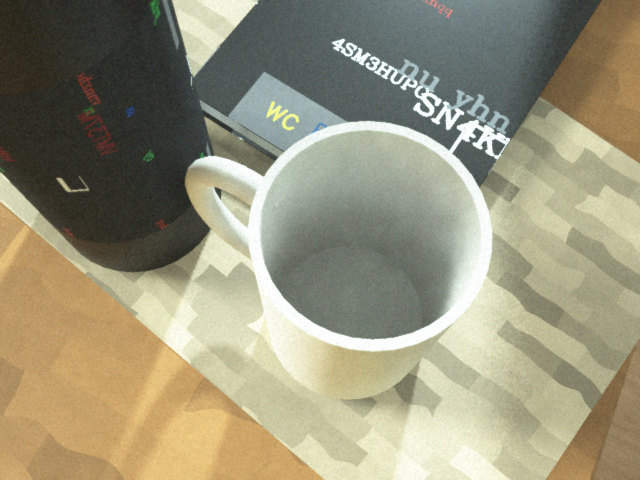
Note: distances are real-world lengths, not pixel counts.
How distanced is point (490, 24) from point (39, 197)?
0.735ft

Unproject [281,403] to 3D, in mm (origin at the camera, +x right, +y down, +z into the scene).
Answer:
(-16, 69, 296)

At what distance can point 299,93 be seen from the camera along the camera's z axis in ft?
1.072

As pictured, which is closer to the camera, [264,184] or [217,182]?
[264,184]

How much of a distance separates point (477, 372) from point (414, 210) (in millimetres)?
89

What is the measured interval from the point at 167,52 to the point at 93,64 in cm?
3.4

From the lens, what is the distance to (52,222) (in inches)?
10.64

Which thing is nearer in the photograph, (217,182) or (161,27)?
(161,27)

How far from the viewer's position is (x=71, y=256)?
316 mm

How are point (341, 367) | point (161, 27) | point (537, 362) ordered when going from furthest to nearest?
point (537, 362)
point (341, 367)
point (161, 27)

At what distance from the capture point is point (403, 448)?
0.291m

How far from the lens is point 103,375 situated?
0.981 feet

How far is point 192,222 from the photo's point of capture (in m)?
0.295

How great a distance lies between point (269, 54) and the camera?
1.094 ft

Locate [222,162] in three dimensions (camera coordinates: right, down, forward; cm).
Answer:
(-3.1, -2.5, 22.6)

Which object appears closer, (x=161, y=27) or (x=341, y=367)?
(x=161, y=27)

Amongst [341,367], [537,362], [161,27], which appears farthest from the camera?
[537,362]

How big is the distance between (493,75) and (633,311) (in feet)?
0.409

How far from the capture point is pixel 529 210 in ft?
1.074

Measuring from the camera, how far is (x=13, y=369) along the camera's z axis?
0.299 m

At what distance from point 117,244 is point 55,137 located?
0.293ft

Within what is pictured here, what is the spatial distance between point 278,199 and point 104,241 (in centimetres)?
8.8

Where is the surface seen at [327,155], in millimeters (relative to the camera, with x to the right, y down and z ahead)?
(2, -27, 224)
